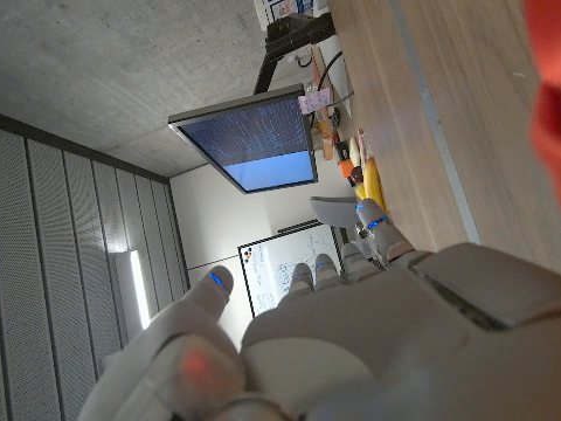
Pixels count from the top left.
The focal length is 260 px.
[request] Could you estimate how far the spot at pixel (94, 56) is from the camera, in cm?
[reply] 115.5
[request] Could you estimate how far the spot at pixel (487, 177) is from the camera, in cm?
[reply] 20.4
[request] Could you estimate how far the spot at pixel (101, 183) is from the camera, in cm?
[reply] 176.6
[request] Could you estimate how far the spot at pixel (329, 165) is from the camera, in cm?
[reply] 230.4
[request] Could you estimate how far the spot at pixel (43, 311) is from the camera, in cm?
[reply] 119.6
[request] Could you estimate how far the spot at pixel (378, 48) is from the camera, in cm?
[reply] 35.9
